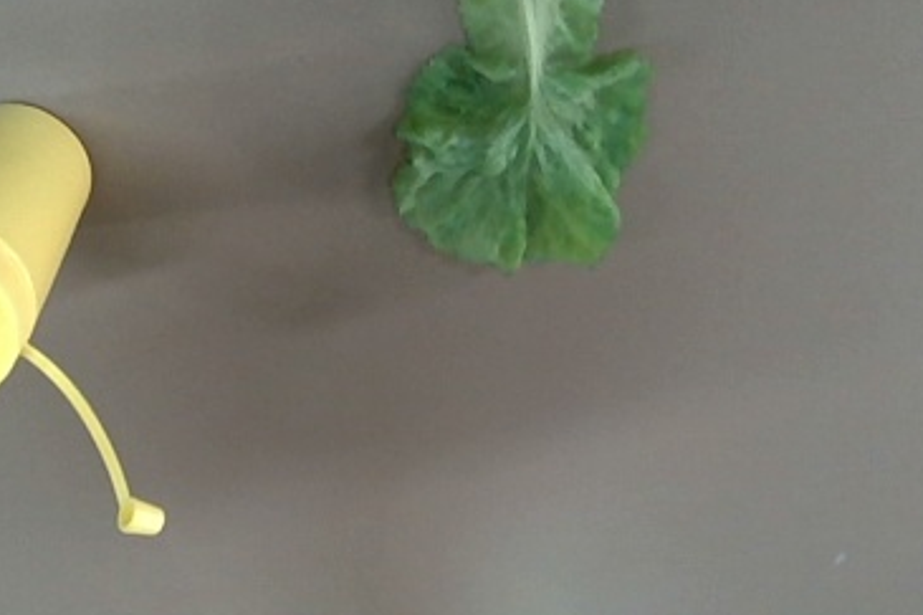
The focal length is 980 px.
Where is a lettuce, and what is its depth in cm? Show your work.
Pixel: (519, 127)
Endpoints: (430, 60), (642, 126)
Size in the image = √((642 − 430)² + (126 − 60)²) = 222 px
Real size ≈ 10.7 cm
Distance = focal length × real size ÷ size in the image = 980 × 10.7 ÷ 222 = 47.2 cm
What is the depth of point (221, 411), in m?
0.530
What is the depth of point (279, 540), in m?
0.578
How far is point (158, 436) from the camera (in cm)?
53.6
